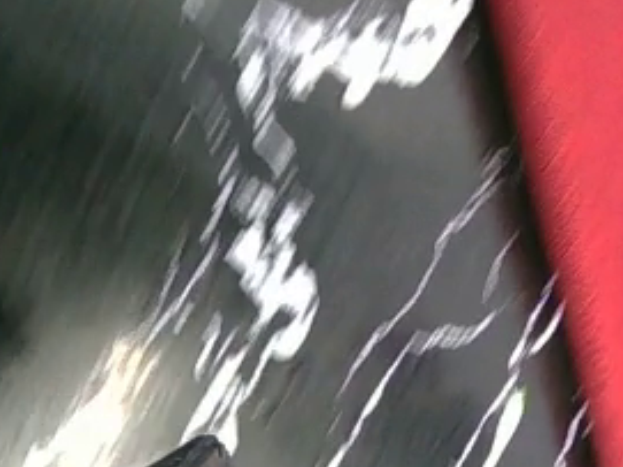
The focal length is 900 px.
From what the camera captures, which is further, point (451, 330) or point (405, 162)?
point (451, 330)

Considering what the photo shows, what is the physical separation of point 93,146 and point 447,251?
3.93 inches

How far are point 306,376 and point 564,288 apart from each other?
0.302 ft

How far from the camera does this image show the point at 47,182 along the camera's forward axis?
0.520 ft

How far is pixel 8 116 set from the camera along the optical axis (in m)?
0.15

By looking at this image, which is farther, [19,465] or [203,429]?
[203,429]

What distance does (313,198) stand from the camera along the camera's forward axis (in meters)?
0.20

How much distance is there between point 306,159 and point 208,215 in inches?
1.02

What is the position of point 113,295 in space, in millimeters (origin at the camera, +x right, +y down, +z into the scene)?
(-35, 12, 170)

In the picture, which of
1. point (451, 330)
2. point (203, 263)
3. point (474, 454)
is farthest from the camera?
point (474, 454)

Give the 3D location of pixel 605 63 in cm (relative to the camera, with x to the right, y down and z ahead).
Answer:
(8.0, -4.6, 24.3)

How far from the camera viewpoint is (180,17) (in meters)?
0.17

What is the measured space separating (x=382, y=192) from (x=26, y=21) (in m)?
0.09

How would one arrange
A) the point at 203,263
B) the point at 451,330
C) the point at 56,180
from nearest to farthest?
the point at 56,180
the point at 203,263
the point at 451,330

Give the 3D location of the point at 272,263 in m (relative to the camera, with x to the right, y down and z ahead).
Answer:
(-0.008, 0.007, 0.193)

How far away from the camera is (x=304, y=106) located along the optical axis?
0.19 m

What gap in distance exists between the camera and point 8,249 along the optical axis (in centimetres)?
15.6

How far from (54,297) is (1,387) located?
1.8 centimetres

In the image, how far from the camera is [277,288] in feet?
0.64

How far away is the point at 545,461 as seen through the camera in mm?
285

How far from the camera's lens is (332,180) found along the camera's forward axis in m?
0.20

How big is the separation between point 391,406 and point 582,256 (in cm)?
7.1

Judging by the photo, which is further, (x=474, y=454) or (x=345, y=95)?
(x=474, y=454)
